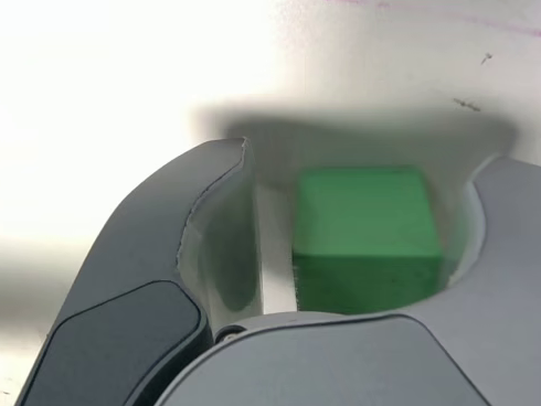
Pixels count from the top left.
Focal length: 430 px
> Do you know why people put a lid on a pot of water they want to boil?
The lid traps heat, so the water boils sooner.
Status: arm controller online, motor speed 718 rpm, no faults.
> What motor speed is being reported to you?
718 rpm
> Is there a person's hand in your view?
No, I don't see a hand.
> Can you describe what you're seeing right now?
I see a green block on a pale, marked surface, framed by the grey parts of my gripper.
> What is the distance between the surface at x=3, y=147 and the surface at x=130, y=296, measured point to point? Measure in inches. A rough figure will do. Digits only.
5
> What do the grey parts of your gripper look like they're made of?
Plastic, by the look of it
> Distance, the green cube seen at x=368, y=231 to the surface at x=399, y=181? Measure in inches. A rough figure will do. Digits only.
1
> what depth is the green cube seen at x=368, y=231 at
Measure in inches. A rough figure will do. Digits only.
5
